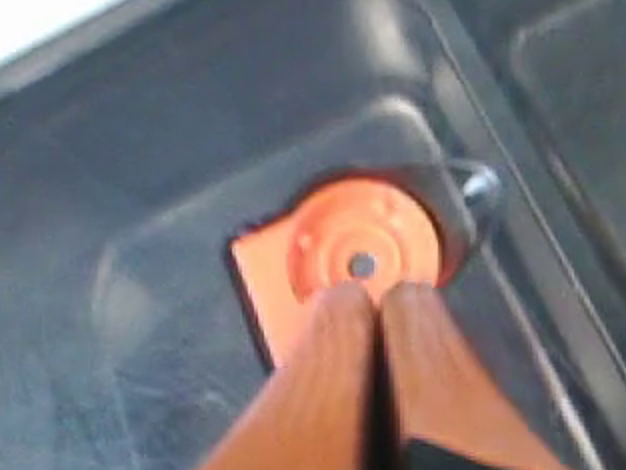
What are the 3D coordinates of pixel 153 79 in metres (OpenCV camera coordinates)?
(-0.037, -0.035, 0.224)

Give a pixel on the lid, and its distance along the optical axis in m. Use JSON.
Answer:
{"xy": [129, 125], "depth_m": 0.231}

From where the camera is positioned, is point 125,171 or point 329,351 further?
point 125,171

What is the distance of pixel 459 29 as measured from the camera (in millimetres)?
235

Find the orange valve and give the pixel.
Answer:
[365,249]

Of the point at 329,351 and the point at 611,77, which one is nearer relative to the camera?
the point at 329,351

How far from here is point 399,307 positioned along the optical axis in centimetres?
10.9

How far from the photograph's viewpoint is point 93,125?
0.226m

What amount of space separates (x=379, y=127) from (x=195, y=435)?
0.089 metres

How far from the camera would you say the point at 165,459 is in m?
0.250

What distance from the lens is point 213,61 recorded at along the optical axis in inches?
8.97

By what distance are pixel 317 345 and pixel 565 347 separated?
0.143 meters

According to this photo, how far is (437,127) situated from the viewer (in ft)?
0.824

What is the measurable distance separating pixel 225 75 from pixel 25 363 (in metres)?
0.079

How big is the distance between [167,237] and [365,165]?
0.182 feet

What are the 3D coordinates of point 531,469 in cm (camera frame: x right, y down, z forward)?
(1.7, 1.8, 8.0)

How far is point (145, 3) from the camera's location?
21.2 cm

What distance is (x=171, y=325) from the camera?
0.858 feet
